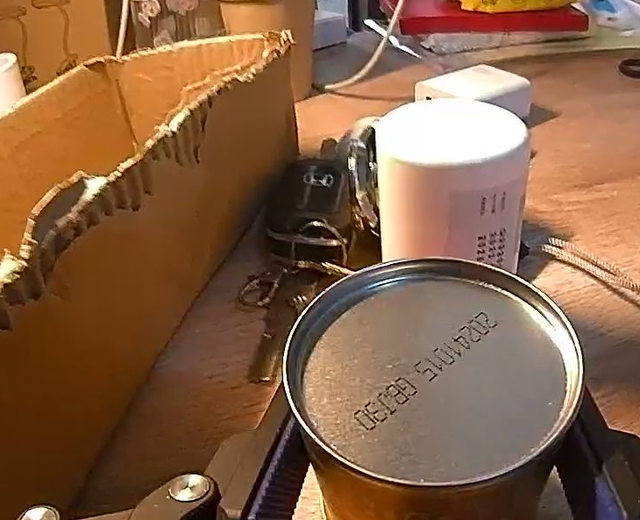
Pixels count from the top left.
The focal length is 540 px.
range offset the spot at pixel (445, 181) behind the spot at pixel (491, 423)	0.046 m
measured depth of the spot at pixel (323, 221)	0.212 m
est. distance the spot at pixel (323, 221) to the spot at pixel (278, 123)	0.062 m
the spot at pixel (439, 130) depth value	0.139 m
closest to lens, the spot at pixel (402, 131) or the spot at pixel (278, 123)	the spot at pixel (402, 131)
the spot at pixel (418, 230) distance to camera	0.141 m
